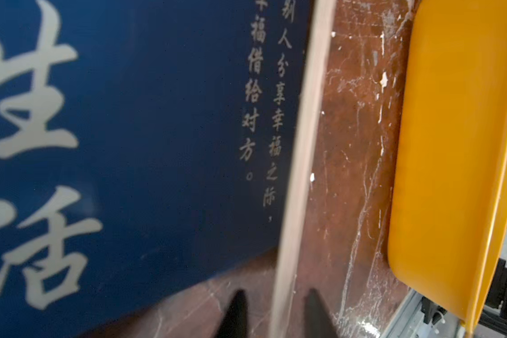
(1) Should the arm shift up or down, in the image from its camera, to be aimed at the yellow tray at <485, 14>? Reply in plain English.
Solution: Per the wrist feed, pointing the jaws at the yellow tray at <485, 14> needs a move up.
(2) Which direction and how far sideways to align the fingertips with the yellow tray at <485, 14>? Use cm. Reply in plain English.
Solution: Measured left/right from the fingertips, the yellow tray at <485, 14> sits 11.6 cm to the right.
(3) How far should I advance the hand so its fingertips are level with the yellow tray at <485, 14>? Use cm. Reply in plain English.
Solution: Ignoring sideways offset, the yellow tray at <485, 14> is ahead of the fingertips along the gripper's axis by 11.4 cm.
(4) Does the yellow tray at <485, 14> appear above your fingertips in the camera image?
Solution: Yes.
